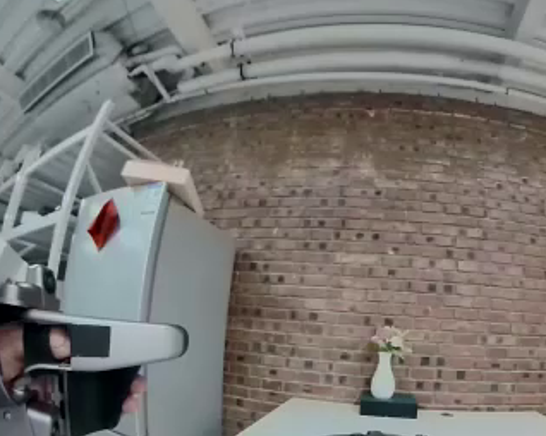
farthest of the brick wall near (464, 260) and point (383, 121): point (383, 121)
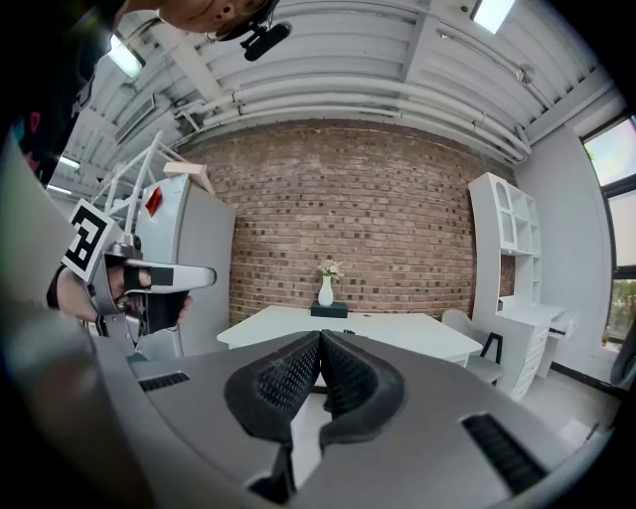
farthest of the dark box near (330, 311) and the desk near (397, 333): the dark box
